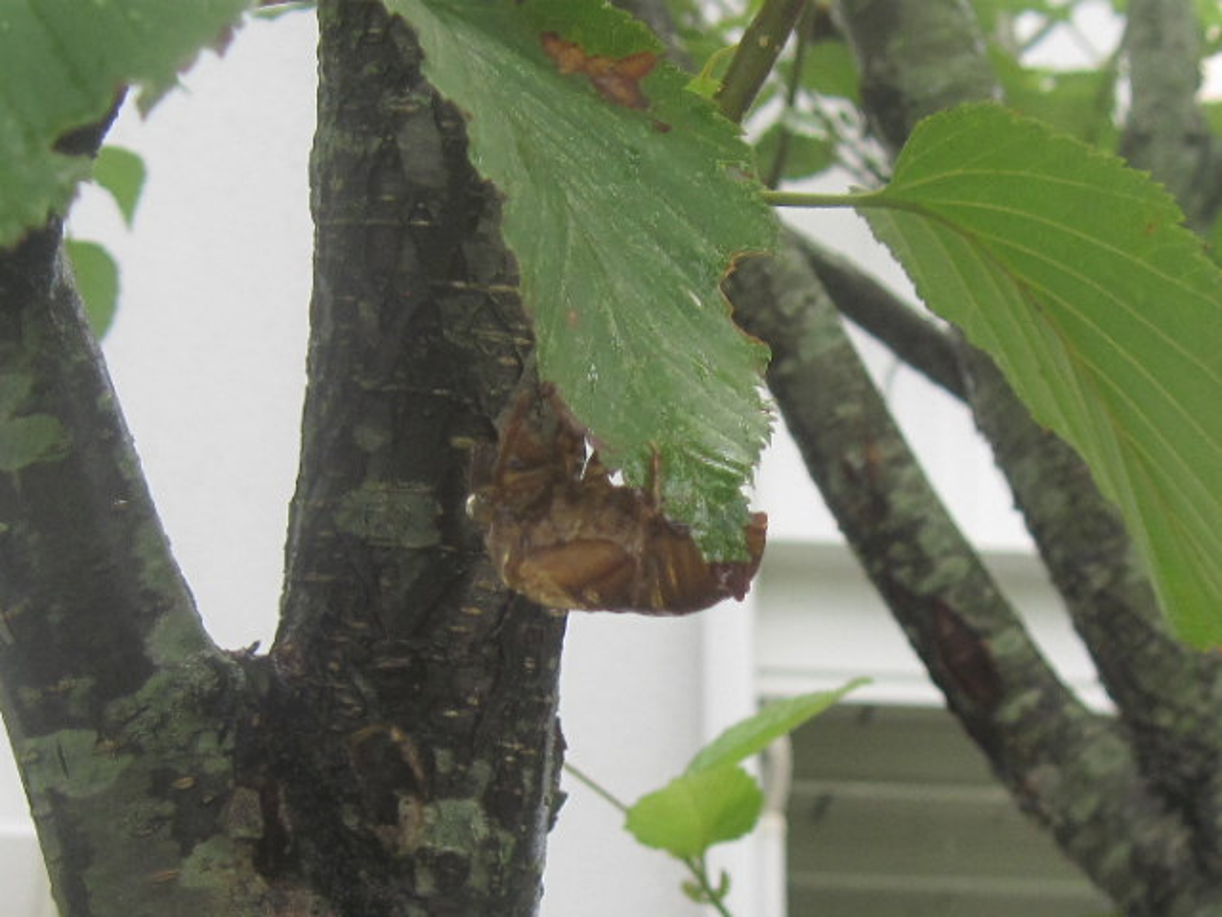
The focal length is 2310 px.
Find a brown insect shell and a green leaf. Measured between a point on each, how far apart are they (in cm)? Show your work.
Brown insect shell: pixel (594, 528), depth ≈ 23.4 cm
Green leaf: pixel (766, 726), depth ≈ 36.6 cm
Offset in the image plane ≈ 4.4 cm
Depth offset = 36.6 - 23.4 = 13.2 cm
Straight-line distance = √(offset in the image plane² + depth offset²) = √(4.4² + 13.2²) = 13.9 cm
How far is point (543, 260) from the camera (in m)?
0.212
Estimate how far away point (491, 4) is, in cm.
21.7
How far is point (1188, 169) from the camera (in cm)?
44.7
